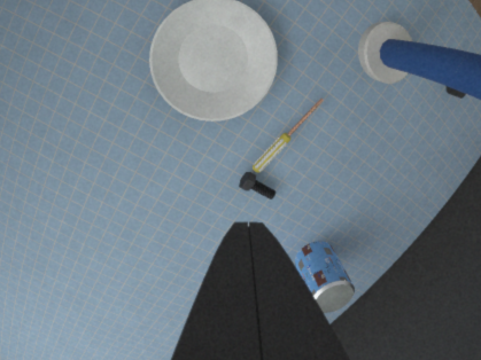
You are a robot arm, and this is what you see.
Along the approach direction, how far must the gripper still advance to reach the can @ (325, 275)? 22.6 cm
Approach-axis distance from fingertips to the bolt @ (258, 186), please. 27.3 cm
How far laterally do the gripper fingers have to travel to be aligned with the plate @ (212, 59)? left by 3.3 cm
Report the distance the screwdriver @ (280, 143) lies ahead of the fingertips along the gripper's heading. 27.3 cm
